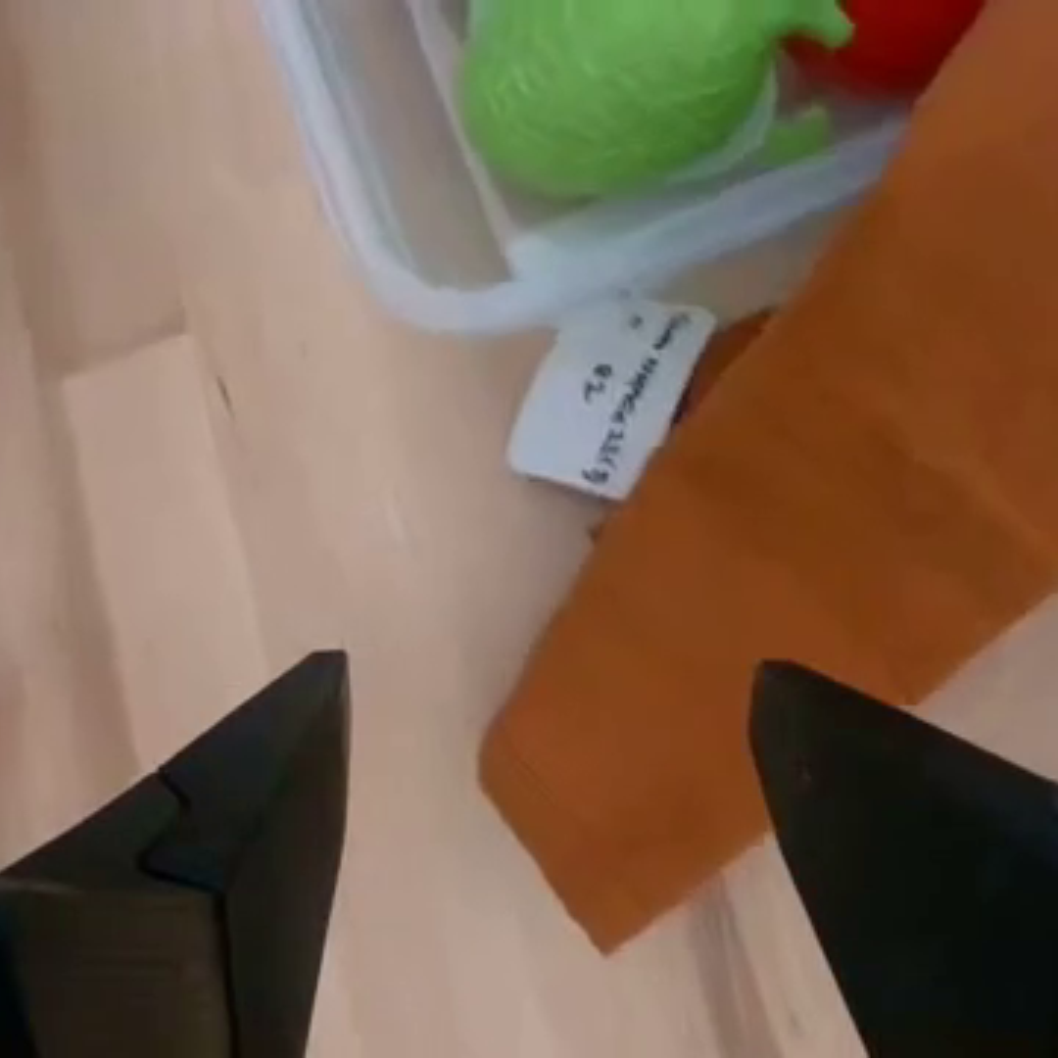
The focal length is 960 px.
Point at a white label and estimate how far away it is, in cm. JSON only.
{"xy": [609, 395], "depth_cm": 21.5}
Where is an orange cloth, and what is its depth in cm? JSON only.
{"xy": [930, 471], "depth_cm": 16.2}
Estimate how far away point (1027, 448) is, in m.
0.158
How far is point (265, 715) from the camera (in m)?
0.087
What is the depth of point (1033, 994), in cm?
6.4
